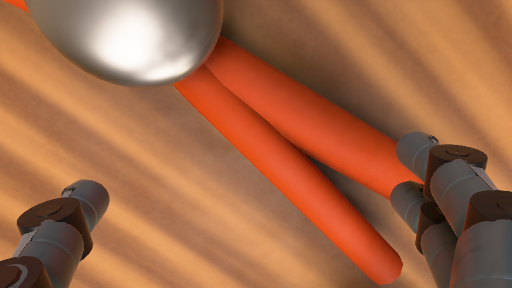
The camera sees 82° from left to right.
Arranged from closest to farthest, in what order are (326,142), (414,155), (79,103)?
(414,155), (326,142), (79,103)

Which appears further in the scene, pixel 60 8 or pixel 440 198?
pixel 60 8

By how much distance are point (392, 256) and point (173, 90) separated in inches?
6.90

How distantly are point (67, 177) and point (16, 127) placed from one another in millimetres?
43

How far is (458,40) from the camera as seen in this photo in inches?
7.04

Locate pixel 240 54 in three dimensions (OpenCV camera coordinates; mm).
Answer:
(-8, -46, 152)

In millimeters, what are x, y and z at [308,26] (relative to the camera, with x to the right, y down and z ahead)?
(31, -68, 173)

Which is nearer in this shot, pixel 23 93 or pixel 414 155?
pixel 414 155

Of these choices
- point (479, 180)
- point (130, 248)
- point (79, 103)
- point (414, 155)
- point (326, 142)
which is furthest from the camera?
point (130, 248)

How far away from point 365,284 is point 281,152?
0.521 feet

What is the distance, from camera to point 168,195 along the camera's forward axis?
209 mm

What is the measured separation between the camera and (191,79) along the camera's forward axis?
145mm

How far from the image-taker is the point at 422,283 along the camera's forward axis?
247mm

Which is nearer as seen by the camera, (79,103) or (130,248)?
(79,103)

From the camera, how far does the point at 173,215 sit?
0.215 metres

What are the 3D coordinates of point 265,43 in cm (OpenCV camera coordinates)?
(0.6, -5.9, 17.6)

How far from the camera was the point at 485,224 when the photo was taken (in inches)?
2.50

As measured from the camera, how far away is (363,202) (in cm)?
21.7

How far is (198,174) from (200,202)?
22mm

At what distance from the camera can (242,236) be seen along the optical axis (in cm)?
22.4

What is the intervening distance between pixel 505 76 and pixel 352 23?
10.6 centimetres

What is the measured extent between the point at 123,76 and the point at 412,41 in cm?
16.2

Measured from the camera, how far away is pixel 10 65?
175mm
